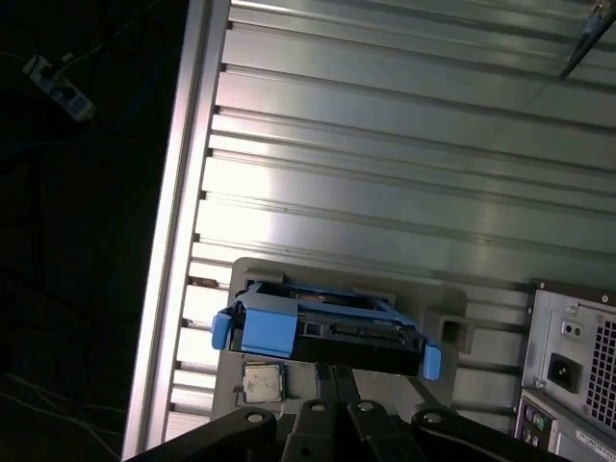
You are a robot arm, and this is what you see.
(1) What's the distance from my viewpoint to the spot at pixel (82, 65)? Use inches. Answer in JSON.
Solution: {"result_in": 44.7}
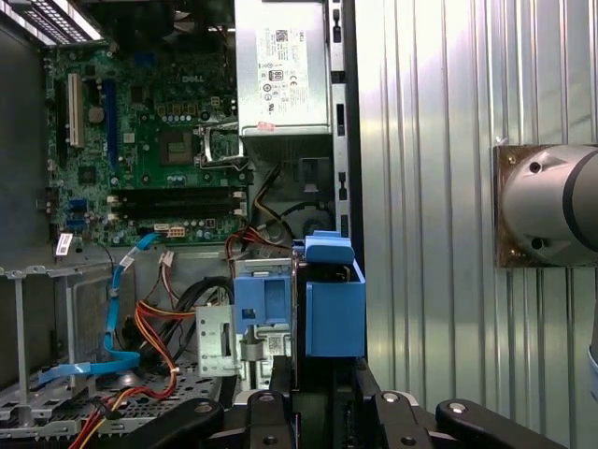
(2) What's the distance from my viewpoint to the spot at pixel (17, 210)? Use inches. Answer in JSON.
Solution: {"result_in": 15.7}
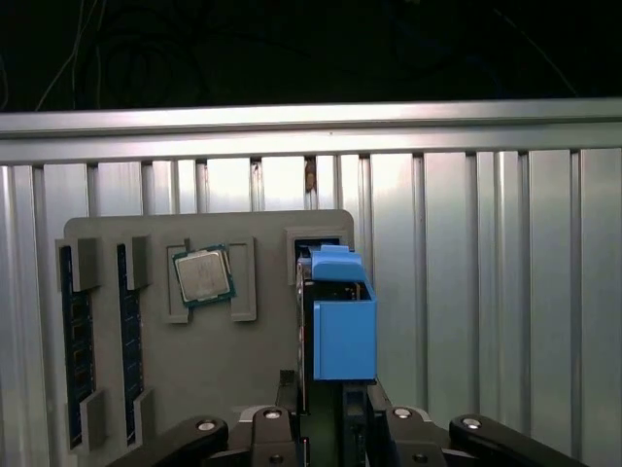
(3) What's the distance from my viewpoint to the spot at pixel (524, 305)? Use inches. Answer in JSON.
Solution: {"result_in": 11.4}
